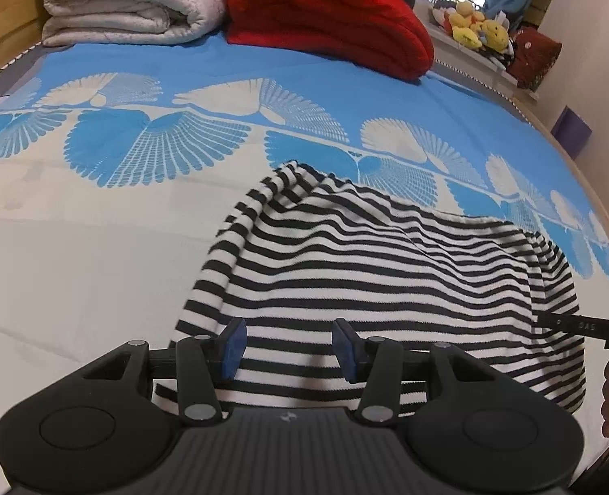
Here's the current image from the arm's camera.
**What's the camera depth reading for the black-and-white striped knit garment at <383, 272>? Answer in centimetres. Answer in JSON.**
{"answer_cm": 23.6}

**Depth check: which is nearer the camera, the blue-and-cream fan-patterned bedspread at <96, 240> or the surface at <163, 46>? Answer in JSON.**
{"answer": "blue-and-cream fan-patterned bedspread at <96, 240>"}

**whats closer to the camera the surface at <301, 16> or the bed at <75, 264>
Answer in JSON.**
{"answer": "bed at <75, 264>"}

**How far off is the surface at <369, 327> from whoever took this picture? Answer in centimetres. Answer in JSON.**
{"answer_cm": 20.6}

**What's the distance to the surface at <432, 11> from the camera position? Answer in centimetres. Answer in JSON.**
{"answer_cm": 144.0}

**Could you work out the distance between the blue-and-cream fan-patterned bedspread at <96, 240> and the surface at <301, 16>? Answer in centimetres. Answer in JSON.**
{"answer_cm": 68.8}

